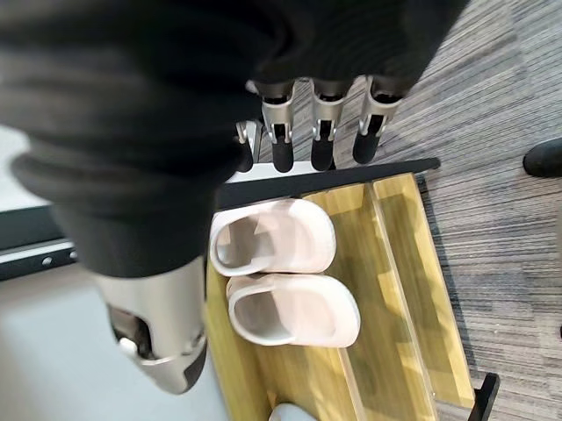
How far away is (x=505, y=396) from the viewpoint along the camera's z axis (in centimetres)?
60.3

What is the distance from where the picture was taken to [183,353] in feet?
0.227

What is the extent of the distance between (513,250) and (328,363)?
0.464 meters

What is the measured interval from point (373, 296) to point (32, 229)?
18.50 inches

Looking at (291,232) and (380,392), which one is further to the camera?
(380,392)

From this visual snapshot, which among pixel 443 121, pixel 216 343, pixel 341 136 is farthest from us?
pixel 341 136

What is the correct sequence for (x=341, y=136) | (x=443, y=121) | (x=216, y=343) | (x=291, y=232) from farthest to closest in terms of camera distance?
(x=341, y=136) → (x=443, y=121) → (x=216, y=343) → (x=291, y=232)

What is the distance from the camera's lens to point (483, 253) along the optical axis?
58.4cm

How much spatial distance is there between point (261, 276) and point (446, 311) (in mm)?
444

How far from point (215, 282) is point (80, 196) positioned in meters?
0.428

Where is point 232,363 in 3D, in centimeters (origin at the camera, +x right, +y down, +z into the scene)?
(-5.9, 23.1, 45.3)

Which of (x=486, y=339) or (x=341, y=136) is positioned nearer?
(x=486, y=339)

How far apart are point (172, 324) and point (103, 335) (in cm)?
41.9

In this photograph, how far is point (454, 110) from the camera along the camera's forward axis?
569 mm

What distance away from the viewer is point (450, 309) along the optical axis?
1.895 ft

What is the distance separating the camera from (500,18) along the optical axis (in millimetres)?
487

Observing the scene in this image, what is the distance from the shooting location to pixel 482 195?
0.565 meters

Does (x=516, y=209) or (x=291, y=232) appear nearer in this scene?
(x=291, y=232)

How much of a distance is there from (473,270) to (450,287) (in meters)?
0.067

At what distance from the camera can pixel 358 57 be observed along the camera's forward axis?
6.0cm

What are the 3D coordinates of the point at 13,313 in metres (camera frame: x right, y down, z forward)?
(-0.320, 0.114, 0.342)

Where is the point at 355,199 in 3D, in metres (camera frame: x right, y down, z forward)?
(0.148, -0.041, 0.466)

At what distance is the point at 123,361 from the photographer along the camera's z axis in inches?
15.91
